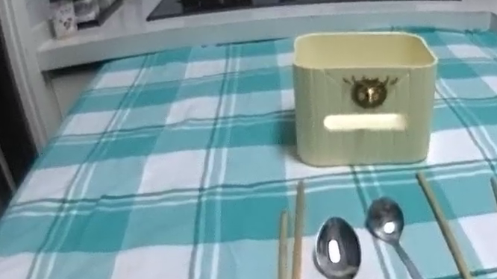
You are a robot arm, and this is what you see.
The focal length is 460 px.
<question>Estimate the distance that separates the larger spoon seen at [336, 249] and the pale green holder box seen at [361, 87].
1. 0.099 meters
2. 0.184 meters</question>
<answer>2</answer>
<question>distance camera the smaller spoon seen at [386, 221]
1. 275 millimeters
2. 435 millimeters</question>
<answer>2</answer>
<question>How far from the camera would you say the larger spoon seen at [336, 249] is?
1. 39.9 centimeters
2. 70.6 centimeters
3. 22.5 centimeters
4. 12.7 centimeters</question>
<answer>1</answer>
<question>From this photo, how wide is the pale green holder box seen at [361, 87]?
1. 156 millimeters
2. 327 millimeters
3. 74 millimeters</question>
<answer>1</answer>
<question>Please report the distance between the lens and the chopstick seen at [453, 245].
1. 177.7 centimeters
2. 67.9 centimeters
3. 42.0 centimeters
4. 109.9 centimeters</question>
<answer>3</answer>
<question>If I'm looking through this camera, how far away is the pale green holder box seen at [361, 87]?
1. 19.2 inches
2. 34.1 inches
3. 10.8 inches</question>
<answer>1</answer>
